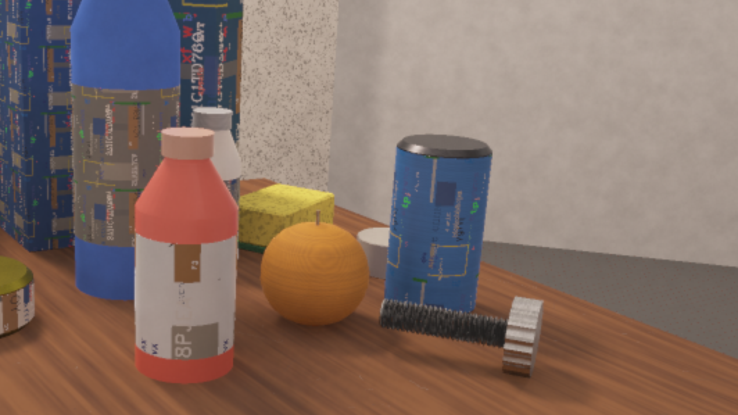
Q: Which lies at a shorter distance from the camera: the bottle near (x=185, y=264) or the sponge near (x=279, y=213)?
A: The bottle.
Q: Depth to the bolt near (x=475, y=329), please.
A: 59.3 cm.
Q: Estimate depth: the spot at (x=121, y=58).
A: 62.6 cm.
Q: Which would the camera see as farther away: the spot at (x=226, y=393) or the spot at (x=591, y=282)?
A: The spot at (x=591, y=282).
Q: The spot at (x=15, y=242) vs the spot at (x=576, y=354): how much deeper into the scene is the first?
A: 14.5 cm.
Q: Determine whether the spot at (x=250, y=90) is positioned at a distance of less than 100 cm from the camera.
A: No.
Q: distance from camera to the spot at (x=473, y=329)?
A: 59.2 cm.
